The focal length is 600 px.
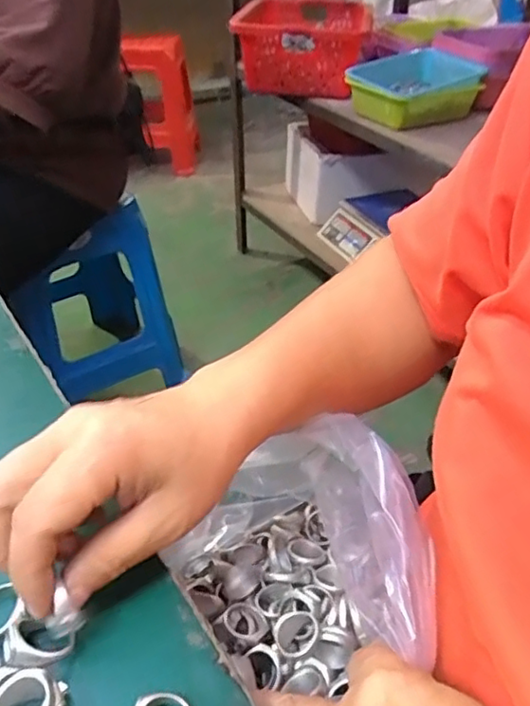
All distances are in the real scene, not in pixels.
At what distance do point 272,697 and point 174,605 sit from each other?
2.23 inches

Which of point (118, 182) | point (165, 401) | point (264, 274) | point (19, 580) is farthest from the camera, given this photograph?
point (264, 274)

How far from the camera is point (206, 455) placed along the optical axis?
259mm

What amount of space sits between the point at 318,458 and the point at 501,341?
0.14 metres

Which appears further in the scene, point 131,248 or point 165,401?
point 131,248

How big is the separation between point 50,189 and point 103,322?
0.72 metres

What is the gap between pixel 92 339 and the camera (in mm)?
1763

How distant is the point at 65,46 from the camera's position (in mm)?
809

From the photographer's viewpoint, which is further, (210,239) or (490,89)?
(210,239)

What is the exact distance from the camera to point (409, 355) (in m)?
0.35

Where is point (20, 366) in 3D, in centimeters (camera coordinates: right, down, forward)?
(-16.1, 0.9, 40.0)

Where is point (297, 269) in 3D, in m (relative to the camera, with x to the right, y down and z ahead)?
(0.097, -0.251, 1.809)

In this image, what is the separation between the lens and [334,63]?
1248mm

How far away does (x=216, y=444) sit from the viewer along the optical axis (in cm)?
26.4

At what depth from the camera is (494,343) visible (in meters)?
0.23

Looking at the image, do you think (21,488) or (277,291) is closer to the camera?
(21,488)

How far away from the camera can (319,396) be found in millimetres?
316

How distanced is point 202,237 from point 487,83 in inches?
37.83

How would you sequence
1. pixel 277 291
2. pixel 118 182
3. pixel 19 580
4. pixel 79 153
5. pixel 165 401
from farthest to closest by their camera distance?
pixel 277 291 > pixel 118 182 > pixel 79 153 > pixel 165 401 > pixel 19 580

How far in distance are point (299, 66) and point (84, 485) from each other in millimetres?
1241

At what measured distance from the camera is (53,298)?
5.067 feet

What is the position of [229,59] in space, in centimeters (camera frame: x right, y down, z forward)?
(-14.7, -124.4, 257.8)

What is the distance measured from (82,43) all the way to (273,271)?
1.17m
